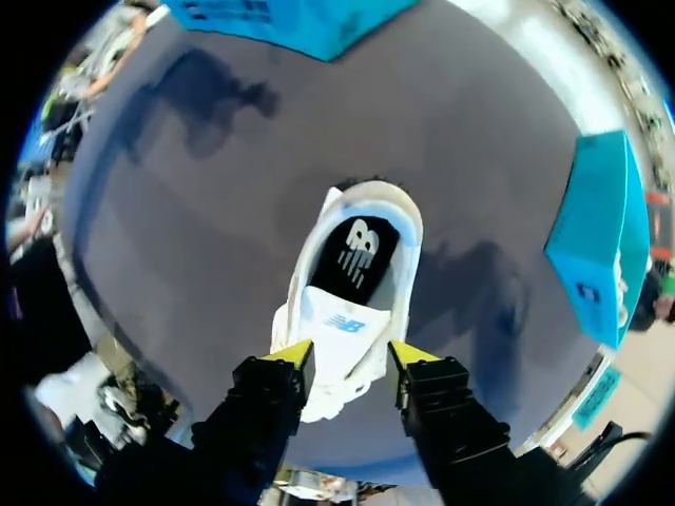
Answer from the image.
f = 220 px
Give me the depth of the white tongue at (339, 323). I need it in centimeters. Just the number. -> 15.3
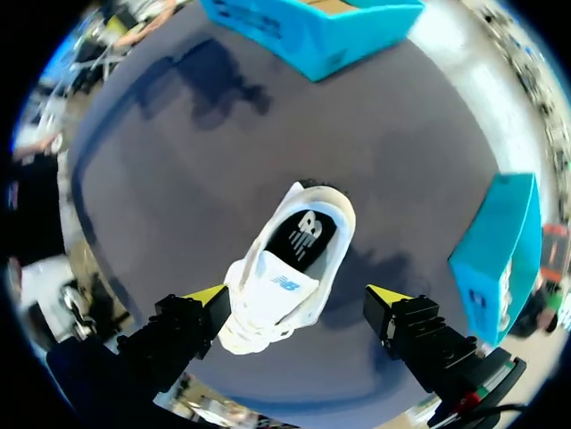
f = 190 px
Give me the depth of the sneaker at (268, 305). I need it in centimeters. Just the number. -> 17.4
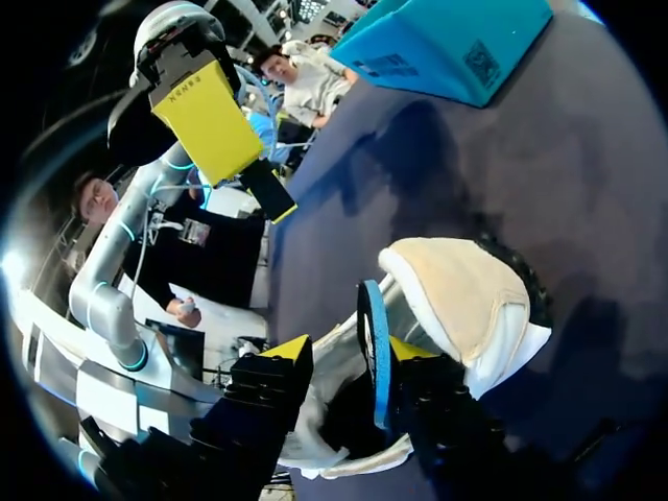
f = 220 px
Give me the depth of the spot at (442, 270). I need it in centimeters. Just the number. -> 6.7
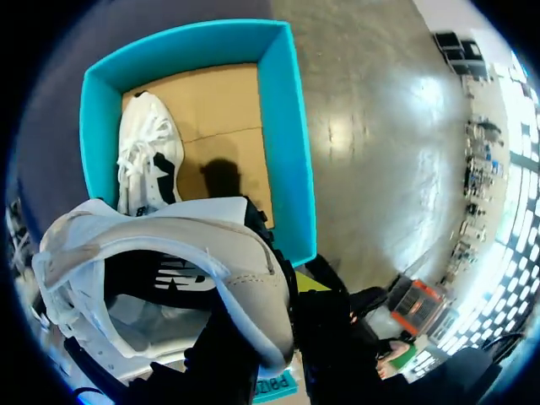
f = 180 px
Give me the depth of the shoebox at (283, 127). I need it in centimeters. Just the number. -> 24.3
